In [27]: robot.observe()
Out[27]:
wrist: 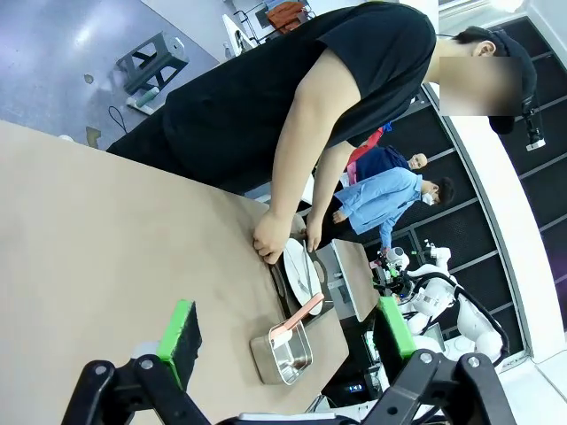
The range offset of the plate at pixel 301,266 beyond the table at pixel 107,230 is 595mm.
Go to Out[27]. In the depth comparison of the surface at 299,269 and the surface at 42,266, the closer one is the surface at 42,266.
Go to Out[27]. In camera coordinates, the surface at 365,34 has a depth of 541mm.
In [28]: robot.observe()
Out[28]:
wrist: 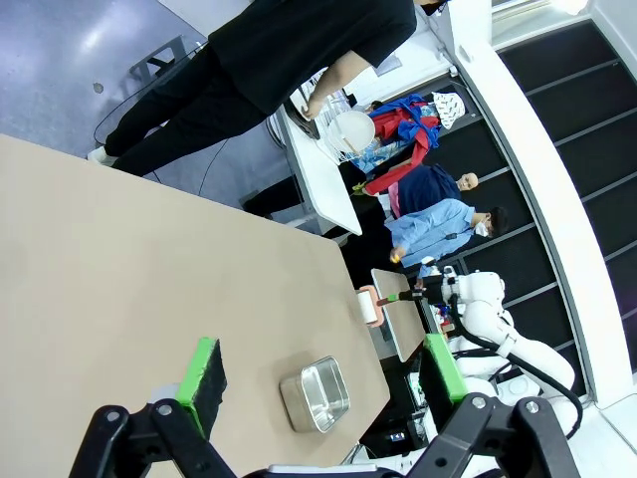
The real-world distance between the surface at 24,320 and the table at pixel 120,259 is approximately 167mm.
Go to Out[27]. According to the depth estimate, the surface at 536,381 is 1714mm from the camera.
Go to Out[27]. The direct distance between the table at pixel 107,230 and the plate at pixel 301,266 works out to 687mm.
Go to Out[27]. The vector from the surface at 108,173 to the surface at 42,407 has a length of 359mm.
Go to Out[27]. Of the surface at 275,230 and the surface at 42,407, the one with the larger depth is the surface at 275,230.
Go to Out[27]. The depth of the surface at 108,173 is 461mm.
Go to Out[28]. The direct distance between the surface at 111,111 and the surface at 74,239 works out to 1564mm.
